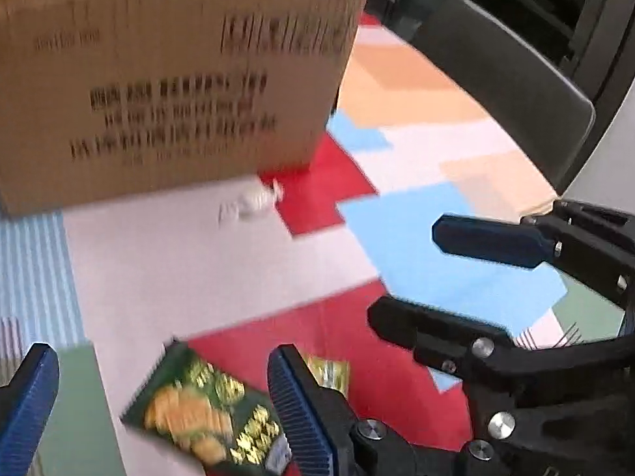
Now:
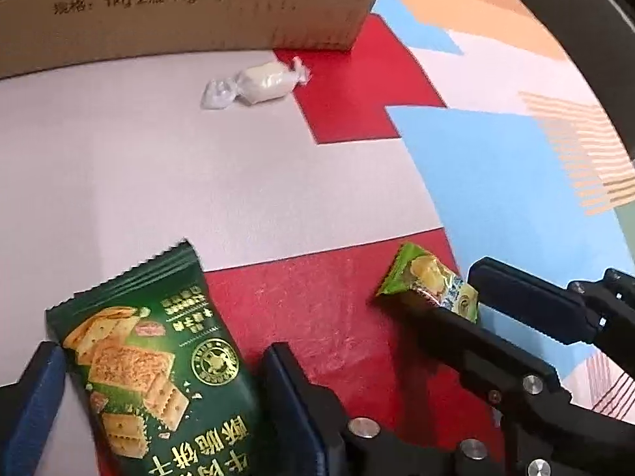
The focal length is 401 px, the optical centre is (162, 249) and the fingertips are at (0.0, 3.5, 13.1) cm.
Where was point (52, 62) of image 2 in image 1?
[115, 194]
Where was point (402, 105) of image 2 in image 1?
[347, 200]
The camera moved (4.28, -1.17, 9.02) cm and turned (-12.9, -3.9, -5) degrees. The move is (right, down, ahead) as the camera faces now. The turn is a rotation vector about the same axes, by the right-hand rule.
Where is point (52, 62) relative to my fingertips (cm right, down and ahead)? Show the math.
Same point in image 1: (115, 194)
Lens distortion: too large to triangulate
Depth by eye ≈ 16.7 cm
Right of the camera ≈ -5.1 cm
Down from the camera ≈ -8.6 cm
From the fingertips = (right, down, depth) - fingertips = (-5.1, -8.6, 16.7) - (0.0, 3.5, 13.1) = (-5.1, -12.1, 3.6) cm
Between the fingers? no
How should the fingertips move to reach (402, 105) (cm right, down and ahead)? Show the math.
Same point in image 1: (347, 200)
Lens distortion: too large to triangulate
Depth by eye ≈ 16.8 cm
Right of the camera ≈ 12.2 cm
Down from the camera ≈ -7.3 cm
From the fingertips = (right, down, depth) - fingertips = (12.2, -7.3, 16.8) - (0.0, 3.5, 13.1) = (12.2, -10.8, 3.7) cm
Between the fingers? no
